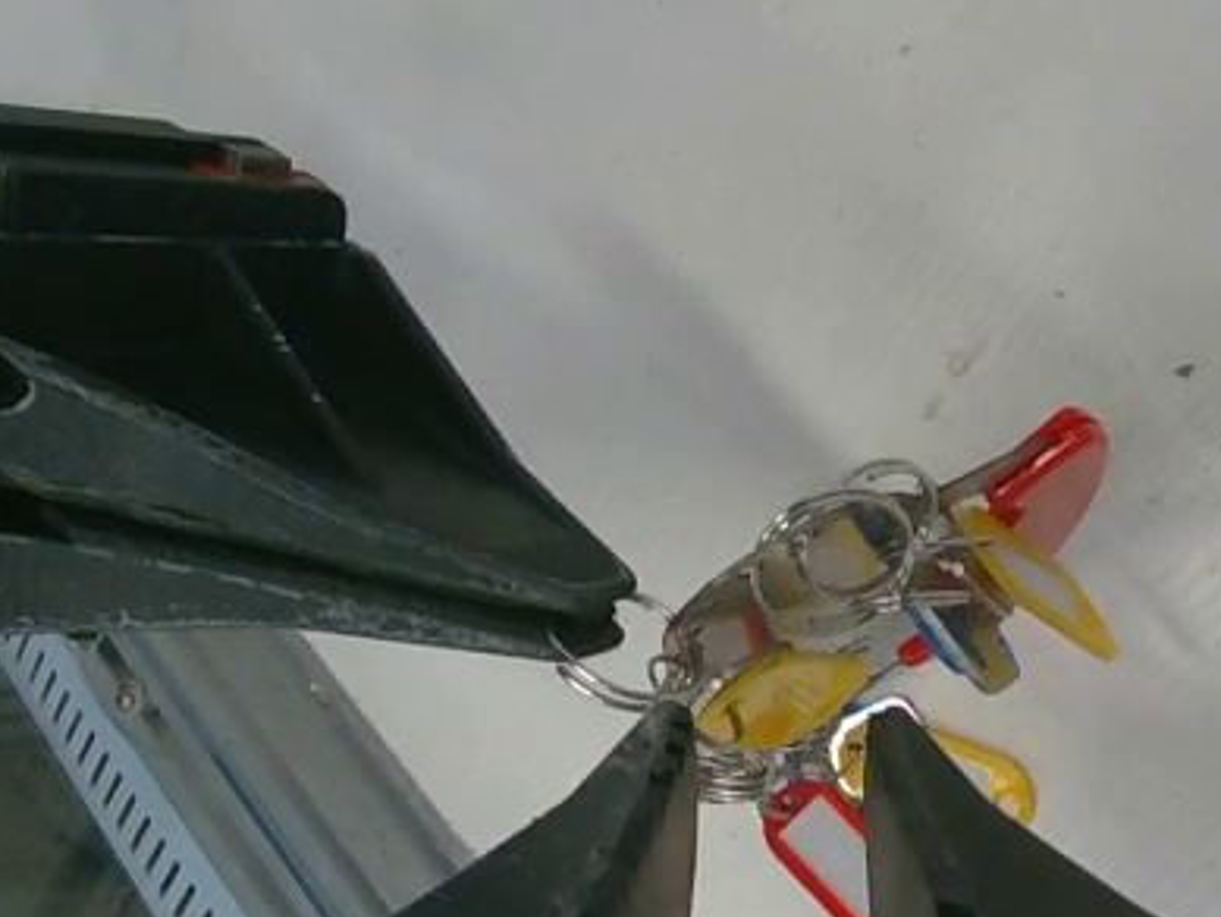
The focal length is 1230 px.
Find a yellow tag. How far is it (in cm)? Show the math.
Location: (783, 695)
Endpoints: (718, 740), (849, 653)
Size in pixels = √((849 − 718)² + (740 − 653)²) = 157 px
Real size ≈ 2.3 cm
Distance from the camera = focal length × real size ÷ size in pixels = 1230 × 2.3 ÷ 157 = 18.0 cm
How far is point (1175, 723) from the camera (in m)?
0.28
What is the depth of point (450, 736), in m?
0.37
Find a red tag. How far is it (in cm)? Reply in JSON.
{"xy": [811, 821], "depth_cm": 31.3}
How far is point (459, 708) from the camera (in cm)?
36.9
